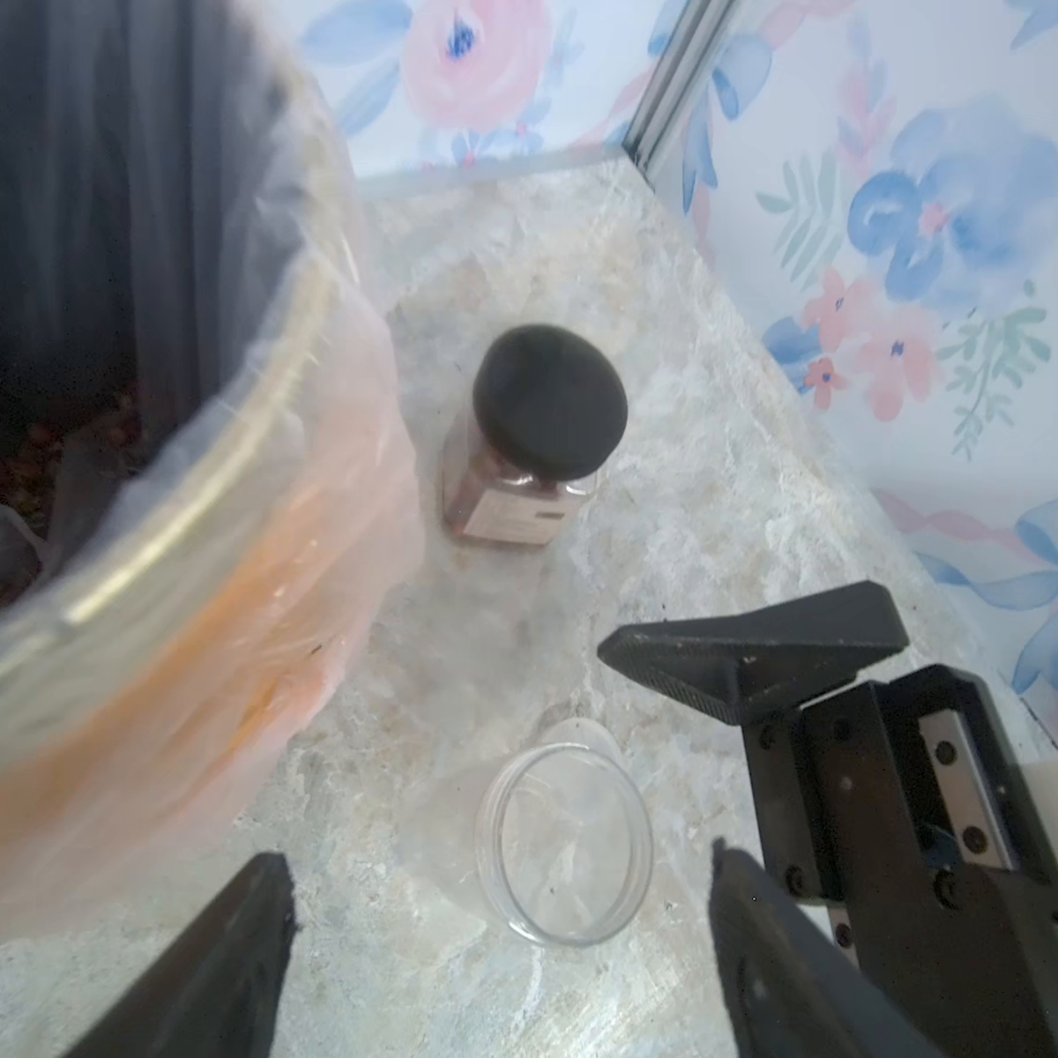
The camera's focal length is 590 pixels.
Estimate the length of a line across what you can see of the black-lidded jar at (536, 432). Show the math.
Actual size ≈ 12.6 cm
Endpoints: (488, 539), (580, 336)
Apparent size = √((580 - 488)² + (539 - 336)²) = 223 px
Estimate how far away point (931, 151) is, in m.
0.463
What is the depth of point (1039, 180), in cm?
42.1
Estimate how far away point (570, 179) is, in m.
0.568
